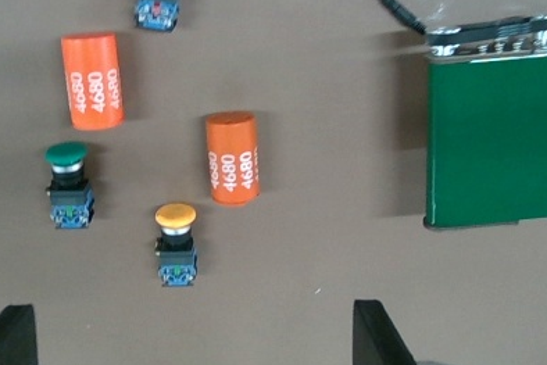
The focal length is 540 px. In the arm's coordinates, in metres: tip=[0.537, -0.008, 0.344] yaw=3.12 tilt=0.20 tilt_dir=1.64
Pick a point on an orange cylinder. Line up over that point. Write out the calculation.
Orange cylinder: at (90, 53)
Going straight down, the gripper lands at: (213, 69)
Gap right in the picture ≈ -0.103 m
Gap up in the picture ≈ 0.025 m
Picture right, in the arm's axes = (cos(yaw), sin(yaw)) = (cos(3.12), sin(3.12)) = (-1.000, 0.022)
Picture up, in the arm's axes = (-sin(yaw), cos(yaw)) = (-0.022, -1.000)
Move = gap right × picture right + gap up × picture up = -0.103 × (-1.000, 0.022) + 0.025 × (-0.022, -1.000) = (0.102, -0.027) m
New position = tip + move = (0.537, -0.008) + (0.102, -0.027) = (0.639, -0.035) m
Length of the move = √(0.102² + (-0.027)²) = 0.106 m
Lined up before moving (within 0.02 m)? 0.106 ≥ 0.02, so no
